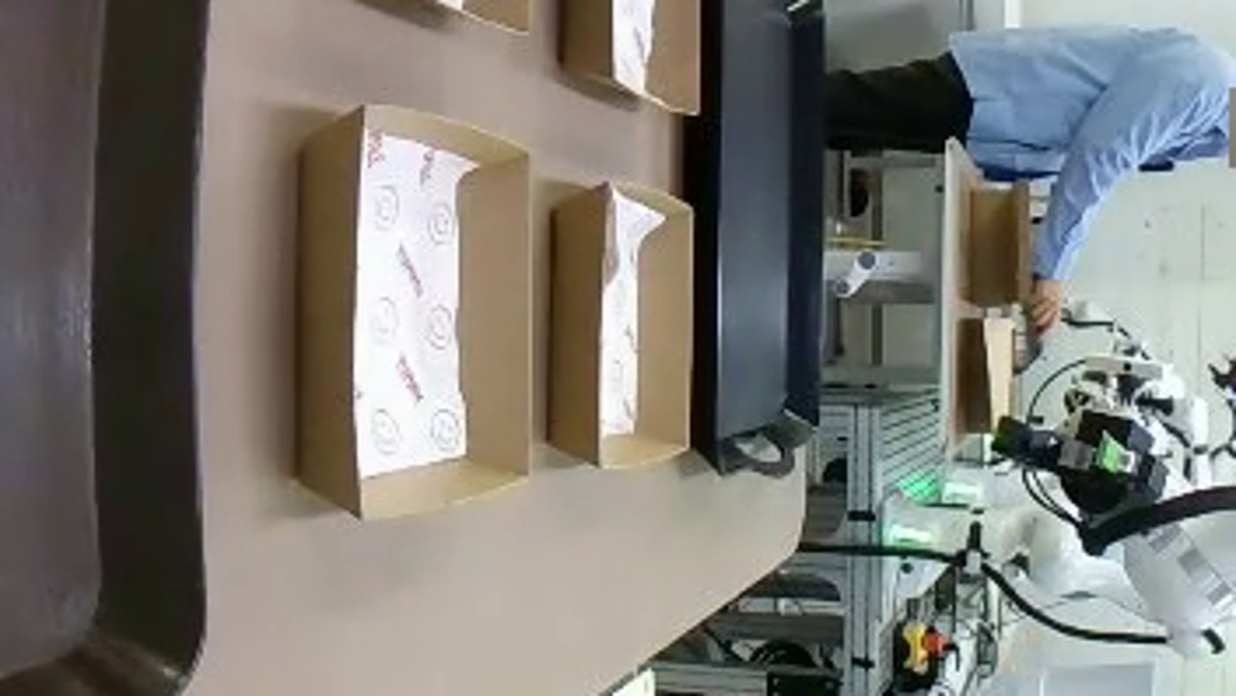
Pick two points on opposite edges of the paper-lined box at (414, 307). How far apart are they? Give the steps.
True span: about 15.7 cm
Endpoints: (414, 113), (414, 512)
Apparent span = 512 - 113 = 399 px
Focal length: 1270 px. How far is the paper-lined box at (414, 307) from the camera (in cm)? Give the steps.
Distance from the camera = focal length * true span / apparent span = 1270 * 15.7 / 399 = 50.0 cm
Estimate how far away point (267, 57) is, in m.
0.405
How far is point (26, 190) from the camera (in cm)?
29.5
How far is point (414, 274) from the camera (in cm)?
50.5
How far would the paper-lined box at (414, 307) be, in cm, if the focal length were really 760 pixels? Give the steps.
Distance from the camera = focal length * true span / apparent span = 760 * 15.7 / 399 = 29.9 cm
